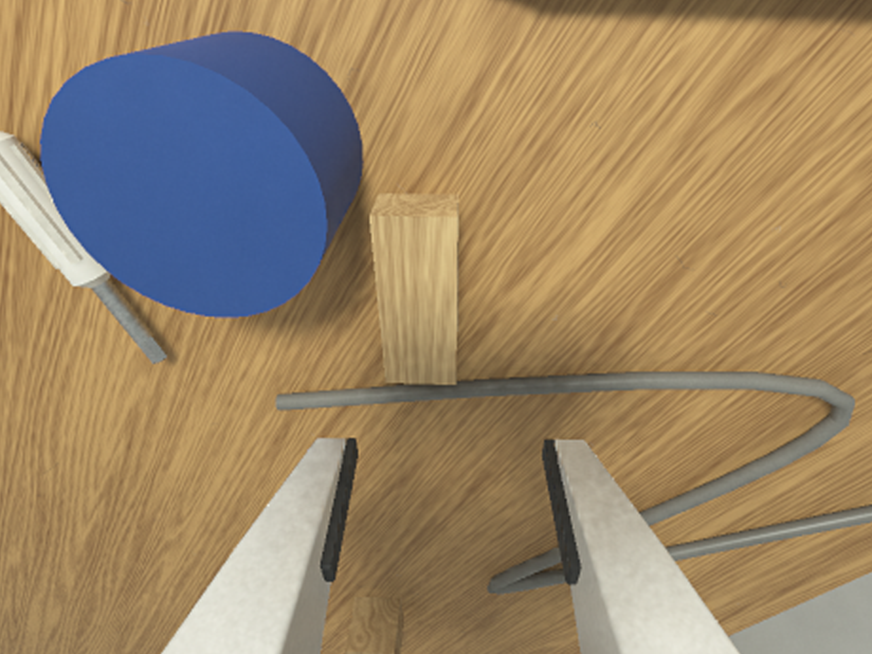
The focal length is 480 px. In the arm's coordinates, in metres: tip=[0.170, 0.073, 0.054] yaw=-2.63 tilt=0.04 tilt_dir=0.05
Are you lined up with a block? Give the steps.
Block: at (417, 285)
Where the gripper would land: (456, 298)
Offset right in the picture ≈ -0.011 m
Offset up in the picture ≈ 0.004 m
Picture right, in the arm's axes = (cos(yaw), sin(yaw)) = (cos(-2.63), sin(-2.63)) = (-0.872, -0.490)
Picture up, in the arm's axes = (-sin(yaw), cos(yaw)) = (0.490, -0.872)
Move = offset right × picture right + offset up × picture up = -0.011 × (-0.872, -0.490) + 0.004 × (0.490, -0.872) = (0.012, 0.002) m
New position = tip + move = (0.170, 0.073) + (0.012, 0.002) = (0.182, 0.075) m
Length of the move = √(0.012² + 0.002²) = 0.012 m
Lined up (within 0.02 m)? 0.012 < 0.02, so yes
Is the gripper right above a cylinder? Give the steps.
Cylinder: at (205, 169)
Where the gripper would land: (456, 298)
Offset right in the picture ≈ -0.050 m
Offset up in the picture ≈ 0.049 m
Picture right, in the arm's axes = (cos(yaw), sin(yaw)) = (cos(-2.63), sin(-2.63)) = (-0.872, -0.490)
Picture up, in the arm's axes = (-sin(yaw), cos(yaw)) = (0.490, -0.872)
Move = offset right × picture right + offset up × picture up = -0.050 × (-0.872, -0.490) + 0.049 × (0.490, -0.872) = (0.068, -0.018) m
New position = tip + move = (0.170, 0.073) + (0.068, -0.018) = (0.238, 0.055) m
Length of the move = √(0.068² + (-0.018)²) = 0.070 m
Lined up (within 0.02 m)? 0.070 ≥ 0.02, so no
